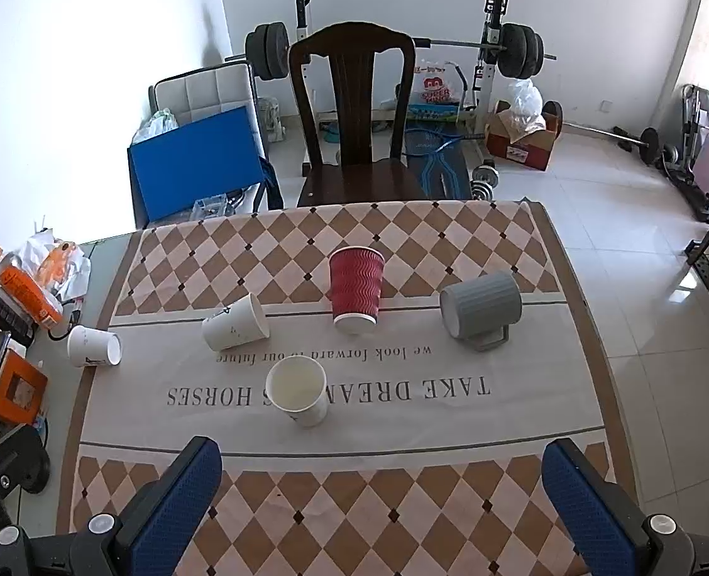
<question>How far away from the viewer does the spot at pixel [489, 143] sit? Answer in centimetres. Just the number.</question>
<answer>212.2</answer>
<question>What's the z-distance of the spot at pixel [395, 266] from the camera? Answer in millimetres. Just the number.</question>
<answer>678</answer>
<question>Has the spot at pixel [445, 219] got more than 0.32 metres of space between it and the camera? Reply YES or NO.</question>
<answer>YES.</answer>
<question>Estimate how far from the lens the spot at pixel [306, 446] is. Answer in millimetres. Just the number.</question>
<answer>495</answer>
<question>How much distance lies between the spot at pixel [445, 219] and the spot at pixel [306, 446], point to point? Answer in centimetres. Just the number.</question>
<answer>49.6</answer>
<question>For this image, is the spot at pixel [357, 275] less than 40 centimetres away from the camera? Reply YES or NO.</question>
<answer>NO.</answer>
